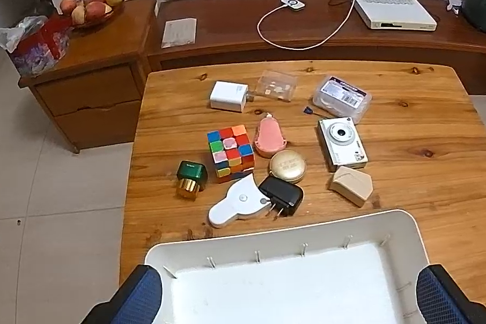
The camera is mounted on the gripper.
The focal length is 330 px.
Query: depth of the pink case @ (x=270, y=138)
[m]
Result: 0.500
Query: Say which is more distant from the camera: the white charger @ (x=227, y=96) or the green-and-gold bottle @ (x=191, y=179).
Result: white charger
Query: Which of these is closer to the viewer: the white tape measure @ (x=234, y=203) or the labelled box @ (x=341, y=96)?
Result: white tape measure
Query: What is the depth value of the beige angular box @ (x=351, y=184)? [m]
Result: 0.457
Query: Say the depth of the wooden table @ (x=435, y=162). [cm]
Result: 51.6
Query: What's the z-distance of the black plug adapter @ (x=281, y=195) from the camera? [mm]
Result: 443
